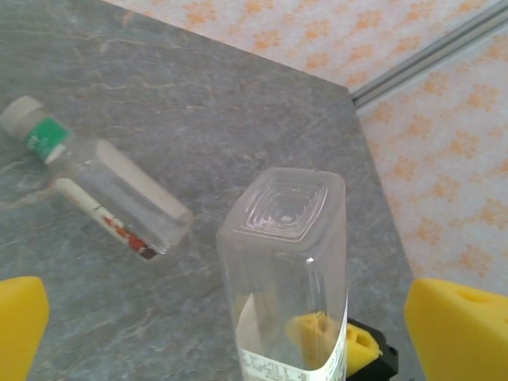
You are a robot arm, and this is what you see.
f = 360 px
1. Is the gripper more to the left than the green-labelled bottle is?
no
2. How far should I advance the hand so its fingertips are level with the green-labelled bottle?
Something like 8.8 inches.
